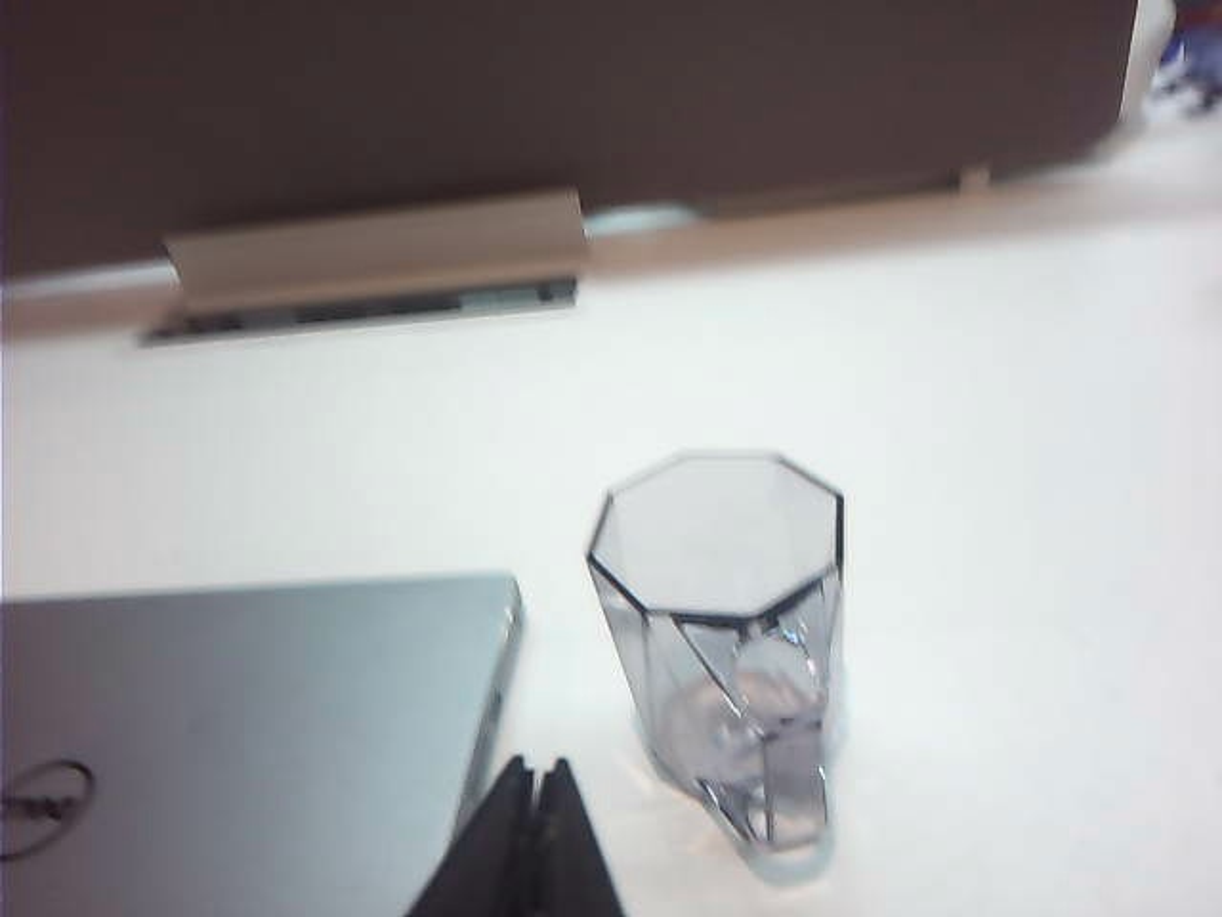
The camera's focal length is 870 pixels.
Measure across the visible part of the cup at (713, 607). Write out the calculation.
Real size ≈ 12.3 cm
Opposite edges: (710, 811), (717, 454)
Size in the image = √((717 − 710)² + (811 − 454)²) = 357 px
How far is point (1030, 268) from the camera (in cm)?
58.8
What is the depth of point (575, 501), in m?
0.456
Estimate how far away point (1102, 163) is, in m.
0.716
